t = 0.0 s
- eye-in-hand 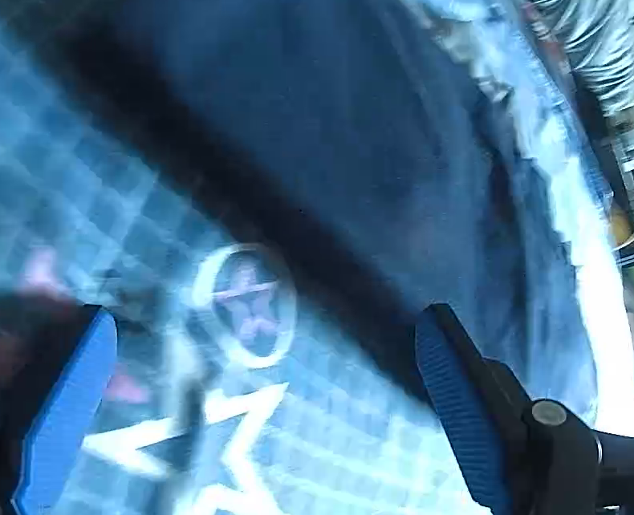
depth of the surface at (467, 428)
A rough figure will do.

9 cm.

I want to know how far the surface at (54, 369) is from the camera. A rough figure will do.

8 cm.

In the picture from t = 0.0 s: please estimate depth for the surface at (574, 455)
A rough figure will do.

7 cm.

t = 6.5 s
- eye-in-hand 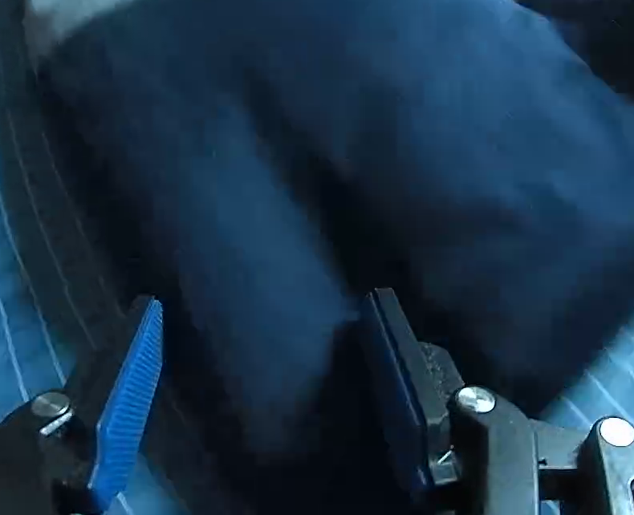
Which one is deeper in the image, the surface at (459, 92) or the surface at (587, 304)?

The surface at (459, 92).

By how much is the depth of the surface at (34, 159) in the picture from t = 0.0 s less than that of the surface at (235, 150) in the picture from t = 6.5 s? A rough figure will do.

3 cm.

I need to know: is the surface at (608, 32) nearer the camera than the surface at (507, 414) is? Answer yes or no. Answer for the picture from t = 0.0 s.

No.

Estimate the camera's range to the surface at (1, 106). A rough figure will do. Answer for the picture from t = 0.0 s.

9 cm.

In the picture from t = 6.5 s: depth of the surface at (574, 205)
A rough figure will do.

13 cm.

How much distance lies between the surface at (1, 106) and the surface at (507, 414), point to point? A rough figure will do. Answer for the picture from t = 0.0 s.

13 cm.

